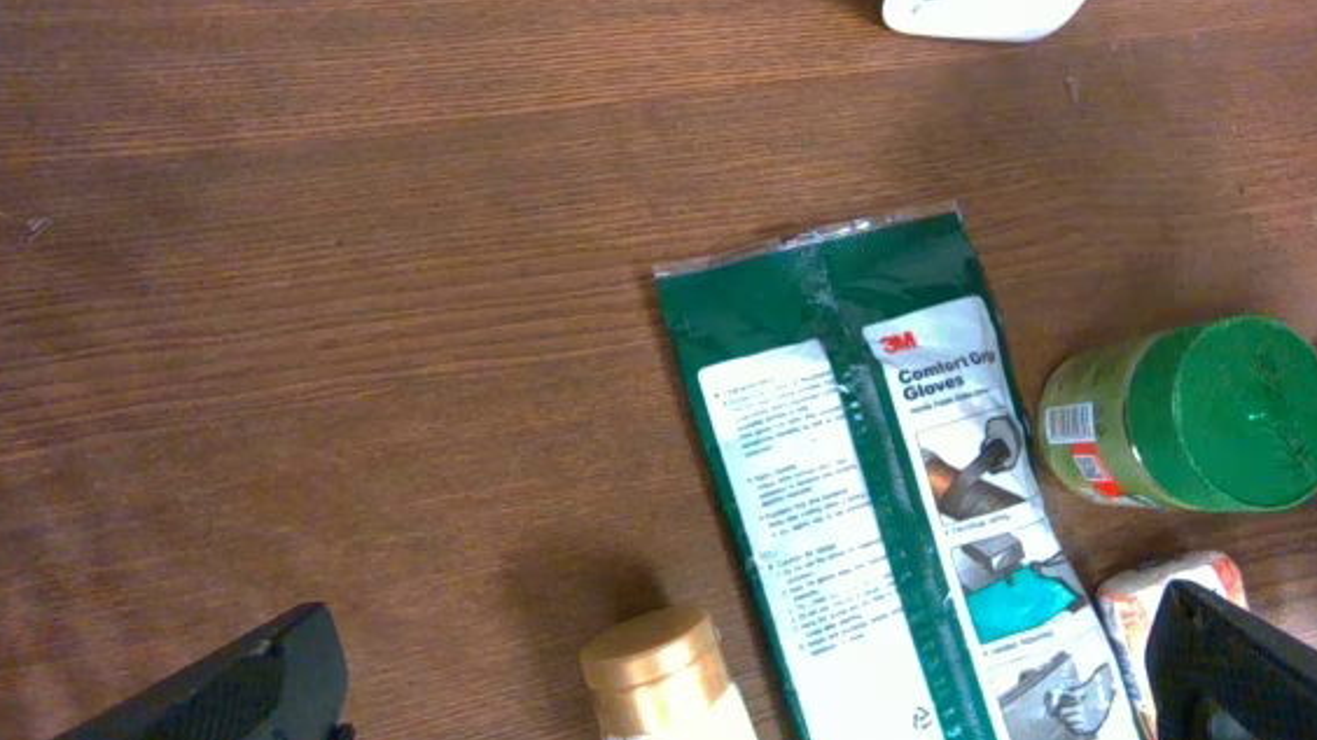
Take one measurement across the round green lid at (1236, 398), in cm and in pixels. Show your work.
Physical size ~ 6.4 cm
Edges: (1236, 318), (1236, 507)
Size in the image = 507 - 318 = 189 px
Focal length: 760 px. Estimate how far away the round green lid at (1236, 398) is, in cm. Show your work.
Distance = focal length * physical size / size in the image = 760 * 6.4 / 189 = 25.7 cm
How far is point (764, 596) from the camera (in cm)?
29.3
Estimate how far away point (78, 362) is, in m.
0.274
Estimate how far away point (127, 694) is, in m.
0.260
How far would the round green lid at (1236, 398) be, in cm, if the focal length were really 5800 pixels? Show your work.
Distance = focal length * physical size / size in the image = 5800 * 6.4 / 189 = 196.4 cm
